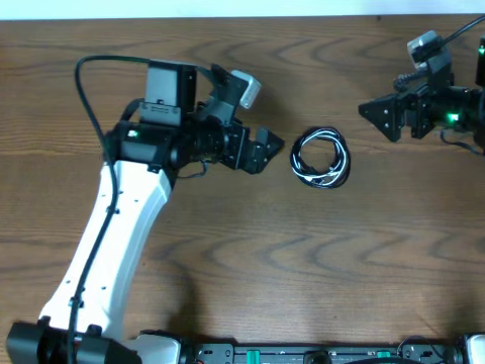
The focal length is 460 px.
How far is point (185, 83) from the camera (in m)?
0.564
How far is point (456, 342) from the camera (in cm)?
72.5
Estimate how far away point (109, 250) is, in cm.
44.1
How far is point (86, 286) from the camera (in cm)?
42.3
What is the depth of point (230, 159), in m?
0.650
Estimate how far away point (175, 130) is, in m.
0.512
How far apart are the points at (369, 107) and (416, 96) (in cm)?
7.8
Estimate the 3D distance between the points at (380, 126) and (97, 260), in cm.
43.0
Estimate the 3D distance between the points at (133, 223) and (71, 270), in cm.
7.1
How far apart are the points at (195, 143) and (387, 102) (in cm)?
26.8
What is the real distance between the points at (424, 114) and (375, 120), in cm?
7.2
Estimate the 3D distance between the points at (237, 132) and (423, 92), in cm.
26.0
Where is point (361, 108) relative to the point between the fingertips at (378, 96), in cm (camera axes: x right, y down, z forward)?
-3.3, 2.4, -3.2
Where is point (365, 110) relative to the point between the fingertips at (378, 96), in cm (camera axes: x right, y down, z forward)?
-2.8, 2.8, -3.7
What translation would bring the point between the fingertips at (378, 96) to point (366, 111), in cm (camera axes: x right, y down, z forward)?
-2.6, 3.0, -3.7
